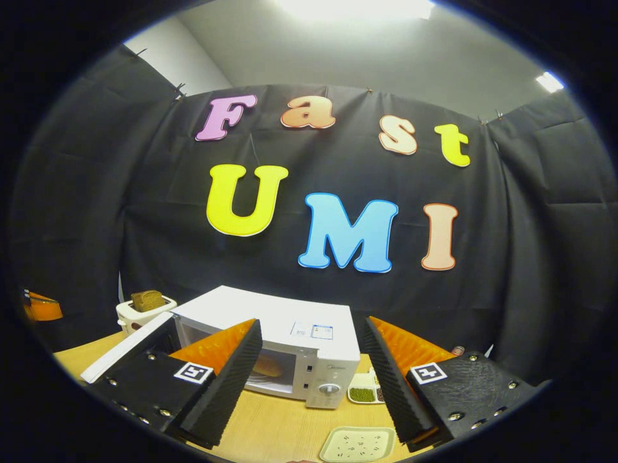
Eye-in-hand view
[INFO] camera depth of pixel [291, 186]: 72.7cm
[INFO] distance camera to pixel [434, 288]: 67.0cm
[INFO] d(pixel [270, 93], pixel [351, 229]): 81.0cm
[INFO] Euclidean distance pixel [235, 275] to pixel [243, 278]: 3.2cm
[INFO] point-to-point distance pixel [291, 186]–pixel [338, 116]: 40.6cm
